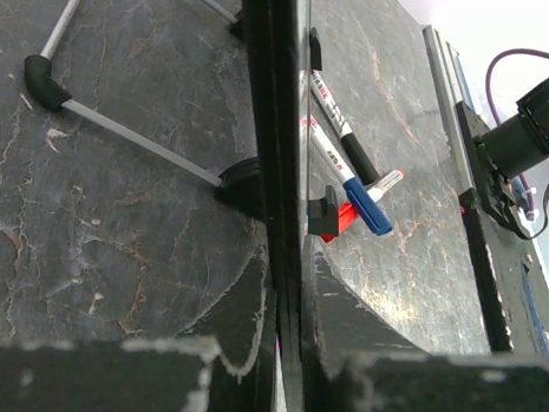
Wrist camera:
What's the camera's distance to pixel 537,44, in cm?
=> Close to 82.0cm.
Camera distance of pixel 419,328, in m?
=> That's 0.331m.
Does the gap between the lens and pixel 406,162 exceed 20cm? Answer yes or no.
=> yes
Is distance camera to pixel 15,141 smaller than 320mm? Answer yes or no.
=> yes
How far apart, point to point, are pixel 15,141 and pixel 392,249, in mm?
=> Around 247mm, point to point.
